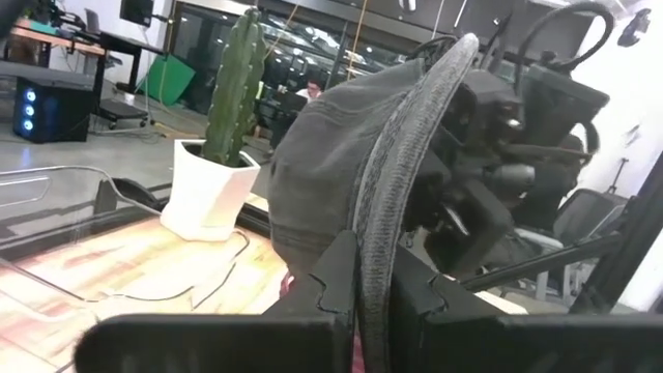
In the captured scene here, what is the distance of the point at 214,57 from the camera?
4.75 m

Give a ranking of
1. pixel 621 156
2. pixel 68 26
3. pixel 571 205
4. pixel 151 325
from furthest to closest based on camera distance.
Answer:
pixel 621 156, pixel 68 26, pixel 571 205, pixel 151 325

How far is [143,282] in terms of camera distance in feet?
1.39

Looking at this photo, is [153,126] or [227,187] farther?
[153,126]

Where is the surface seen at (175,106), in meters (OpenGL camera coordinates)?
(-2.346, 1.239, -4.957)

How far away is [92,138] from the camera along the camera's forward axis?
128.51 inches

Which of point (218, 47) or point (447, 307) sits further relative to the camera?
point (218, 47)

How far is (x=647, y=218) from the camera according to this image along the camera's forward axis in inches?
18.82

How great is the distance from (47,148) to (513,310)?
3420mm

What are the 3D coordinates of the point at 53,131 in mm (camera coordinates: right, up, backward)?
(-2414, 505, -2858)

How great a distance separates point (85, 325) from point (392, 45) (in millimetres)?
4219

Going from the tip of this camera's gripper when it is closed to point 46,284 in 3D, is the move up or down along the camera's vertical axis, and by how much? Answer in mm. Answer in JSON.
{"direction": "down", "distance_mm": 86}

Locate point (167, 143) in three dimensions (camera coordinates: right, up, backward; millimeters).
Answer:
(-1940, 539, -3897)

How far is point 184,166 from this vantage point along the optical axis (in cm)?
53.0

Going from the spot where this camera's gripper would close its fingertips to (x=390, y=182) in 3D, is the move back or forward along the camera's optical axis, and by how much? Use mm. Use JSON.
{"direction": "back", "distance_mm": 32}

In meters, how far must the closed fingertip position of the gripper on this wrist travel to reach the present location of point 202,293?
0.40

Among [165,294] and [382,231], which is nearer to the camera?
[382,231]

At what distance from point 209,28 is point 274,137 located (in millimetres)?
1813

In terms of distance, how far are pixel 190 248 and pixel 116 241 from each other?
10.1 centimetres

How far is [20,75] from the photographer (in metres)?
2.67

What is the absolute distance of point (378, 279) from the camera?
7.8 cm

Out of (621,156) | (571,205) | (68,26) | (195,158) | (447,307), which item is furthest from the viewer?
(621,156)

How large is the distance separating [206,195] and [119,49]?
3.94 m

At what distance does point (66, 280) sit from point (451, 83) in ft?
1.54

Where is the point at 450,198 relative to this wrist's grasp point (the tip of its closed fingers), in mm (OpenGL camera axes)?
(69, 13, -119)

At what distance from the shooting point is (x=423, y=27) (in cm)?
384.3

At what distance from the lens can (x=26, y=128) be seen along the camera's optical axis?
2.75 metres
